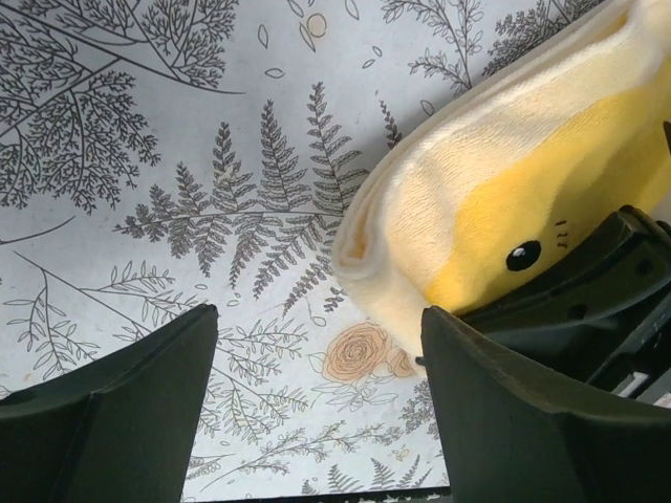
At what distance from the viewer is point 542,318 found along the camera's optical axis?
0.706 ft

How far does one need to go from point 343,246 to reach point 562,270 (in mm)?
119

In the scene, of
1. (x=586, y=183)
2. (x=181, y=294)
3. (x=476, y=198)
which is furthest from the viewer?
(x=586, y=183)

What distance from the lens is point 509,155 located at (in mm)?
198

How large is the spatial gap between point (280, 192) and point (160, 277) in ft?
0.187

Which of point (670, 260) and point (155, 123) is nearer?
point (155, 123)

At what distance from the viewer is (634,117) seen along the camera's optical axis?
0.696ft

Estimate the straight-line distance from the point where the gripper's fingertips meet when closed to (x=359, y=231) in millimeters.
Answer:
48

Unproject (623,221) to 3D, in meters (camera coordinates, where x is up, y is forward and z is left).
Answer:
(0.014, 0.215, -0.136)

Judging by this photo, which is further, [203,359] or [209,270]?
[209,270]

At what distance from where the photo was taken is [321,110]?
16.9cm

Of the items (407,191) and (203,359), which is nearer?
(203,359)

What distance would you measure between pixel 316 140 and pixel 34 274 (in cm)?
11.1

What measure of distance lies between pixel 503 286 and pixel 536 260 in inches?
0.85

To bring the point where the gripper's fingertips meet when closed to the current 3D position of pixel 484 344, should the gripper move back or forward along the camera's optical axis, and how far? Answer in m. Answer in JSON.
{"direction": "back", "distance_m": 0.041}

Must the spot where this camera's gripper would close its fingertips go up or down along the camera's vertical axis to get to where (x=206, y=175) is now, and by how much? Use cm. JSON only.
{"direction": "up", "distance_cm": 4.9}

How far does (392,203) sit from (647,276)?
11.7 centimetres

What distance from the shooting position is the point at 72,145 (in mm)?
140

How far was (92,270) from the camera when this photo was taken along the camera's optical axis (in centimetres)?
16.1

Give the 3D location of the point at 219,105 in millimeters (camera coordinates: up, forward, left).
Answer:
(50, 153, 40)

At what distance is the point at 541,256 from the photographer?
0.775 feet

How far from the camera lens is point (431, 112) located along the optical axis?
0.623 feet

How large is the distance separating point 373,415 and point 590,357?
4.93 inches

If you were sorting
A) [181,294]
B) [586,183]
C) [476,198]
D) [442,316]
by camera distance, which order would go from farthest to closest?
[586,183] → [476,198] → [181,294] → [442,316]

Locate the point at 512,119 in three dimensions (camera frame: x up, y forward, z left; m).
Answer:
(0.055, 0.189, -0.073)

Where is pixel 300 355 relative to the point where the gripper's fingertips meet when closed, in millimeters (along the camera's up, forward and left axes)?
(-31, 77, 12)

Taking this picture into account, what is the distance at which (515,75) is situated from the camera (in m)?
0.186
